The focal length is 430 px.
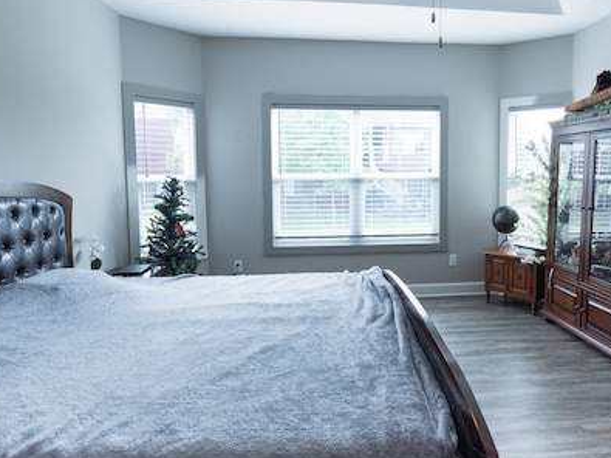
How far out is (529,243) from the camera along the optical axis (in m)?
4.05

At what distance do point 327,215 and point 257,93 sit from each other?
4.57 ft

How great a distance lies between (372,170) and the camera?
14.3 ft

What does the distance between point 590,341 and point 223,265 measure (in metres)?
3.36

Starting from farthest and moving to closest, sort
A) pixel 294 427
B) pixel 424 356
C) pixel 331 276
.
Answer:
pixel 331 276 > pixel 424 356 > pixel 294 427

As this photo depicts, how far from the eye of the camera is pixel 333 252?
14.5 feet

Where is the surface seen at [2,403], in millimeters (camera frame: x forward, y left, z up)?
(1338, 810, -472)

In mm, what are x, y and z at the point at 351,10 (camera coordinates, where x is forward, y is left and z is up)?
(3334, -385, 1763)

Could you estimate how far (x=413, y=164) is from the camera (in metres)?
4.32

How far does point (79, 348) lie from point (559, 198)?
137 inches

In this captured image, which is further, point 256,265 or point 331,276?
point 256,265

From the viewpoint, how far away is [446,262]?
4.39m

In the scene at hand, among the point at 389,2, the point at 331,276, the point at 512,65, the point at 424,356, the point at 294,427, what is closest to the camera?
the point at 294,427

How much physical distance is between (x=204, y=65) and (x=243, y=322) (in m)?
3.16

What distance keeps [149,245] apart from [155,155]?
0.82 m

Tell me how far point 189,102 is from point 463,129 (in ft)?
8.91

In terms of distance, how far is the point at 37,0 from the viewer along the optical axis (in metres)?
2.68

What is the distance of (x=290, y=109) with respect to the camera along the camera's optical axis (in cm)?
430

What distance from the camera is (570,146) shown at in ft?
10.5

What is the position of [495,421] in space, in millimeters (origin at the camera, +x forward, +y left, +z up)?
(2206, -1036, -1043)

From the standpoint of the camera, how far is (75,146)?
310cm

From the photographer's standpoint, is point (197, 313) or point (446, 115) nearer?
point (197, 313)

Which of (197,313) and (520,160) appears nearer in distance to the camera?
(197,313)
